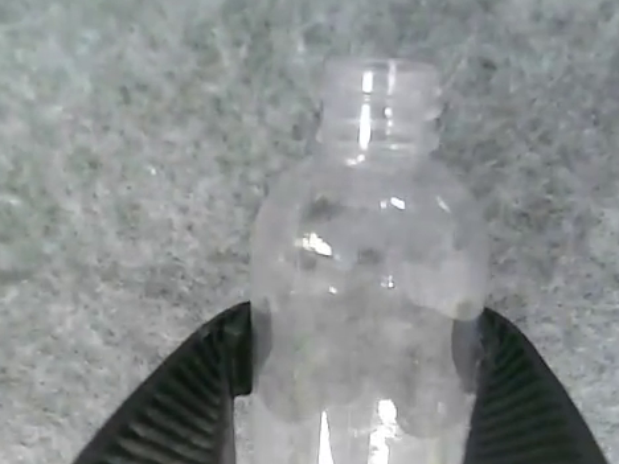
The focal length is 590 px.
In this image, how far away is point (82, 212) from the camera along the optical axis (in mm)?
117

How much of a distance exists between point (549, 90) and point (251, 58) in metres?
0.049

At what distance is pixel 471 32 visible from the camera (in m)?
0.093

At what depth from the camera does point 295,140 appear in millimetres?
105

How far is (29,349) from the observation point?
0.133 m

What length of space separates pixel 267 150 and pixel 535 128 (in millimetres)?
46

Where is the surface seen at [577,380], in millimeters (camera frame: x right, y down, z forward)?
(55, 31, 119)

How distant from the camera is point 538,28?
0.092m

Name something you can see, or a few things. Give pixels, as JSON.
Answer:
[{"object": "uncapped bottle", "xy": [374, 229]}]

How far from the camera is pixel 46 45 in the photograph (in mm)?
104

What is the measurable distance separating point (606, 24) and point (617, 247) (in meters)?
0.040

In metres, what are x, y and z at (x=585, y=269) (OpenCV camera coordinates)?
(0.052, 0.007, 0.109)

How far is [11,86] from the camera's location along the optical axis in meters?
0.108

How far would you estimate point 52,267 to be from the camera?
123mm

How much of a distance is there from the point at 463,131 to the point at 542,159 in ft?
0.049

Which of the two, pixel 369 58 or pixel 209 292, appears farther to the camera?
pixel 209 292

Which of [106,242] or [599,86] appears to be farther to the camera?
[106,242]
